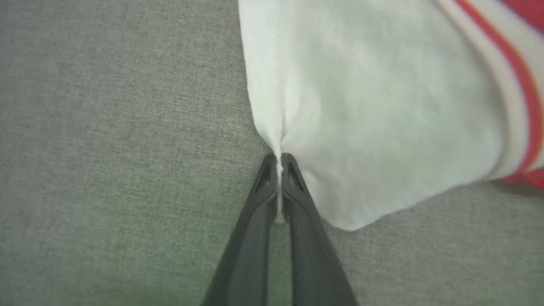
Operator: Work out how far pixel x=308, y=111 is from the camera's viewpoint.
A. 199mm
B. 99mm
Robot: B
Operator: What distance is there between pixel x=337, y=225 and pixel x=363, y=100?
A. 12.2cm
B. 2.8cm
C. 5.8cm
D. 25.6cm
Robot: C
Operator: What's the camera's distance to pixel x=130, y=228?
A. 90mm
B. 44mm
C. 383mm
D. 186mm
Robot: A
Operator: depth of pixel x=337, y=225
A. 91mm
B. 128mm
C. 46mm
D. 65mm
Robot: A
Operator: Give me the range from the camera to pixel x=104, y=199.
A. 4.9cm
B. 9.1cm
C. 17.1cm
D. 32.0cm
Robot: B
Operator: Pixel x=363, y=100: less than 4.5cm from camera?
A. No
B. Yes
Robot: A
